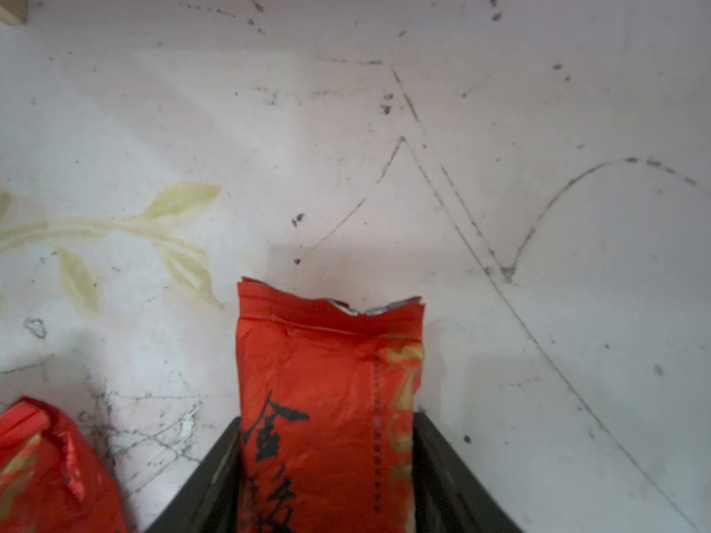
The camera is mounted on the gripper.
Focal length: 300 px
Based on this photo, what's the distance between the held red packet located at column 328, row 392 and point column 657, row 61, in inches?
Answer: 6 inches
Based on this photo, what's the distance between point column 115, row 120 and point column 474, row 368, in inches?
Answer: 6 inches
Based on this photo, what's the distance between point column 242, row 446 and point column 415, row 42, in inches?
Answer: 5 inches
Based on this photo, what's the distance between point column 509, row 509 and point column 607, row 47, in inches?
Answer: 6 inches
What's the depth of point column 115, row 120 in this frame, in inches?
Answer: 4 inches
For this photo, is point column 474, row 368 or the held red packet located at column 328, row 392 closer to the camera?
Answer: The held red packet located at column 328, row 392
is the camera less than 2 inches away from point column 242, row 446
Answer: Nope
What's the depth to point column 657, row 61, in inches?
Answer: 4 inches
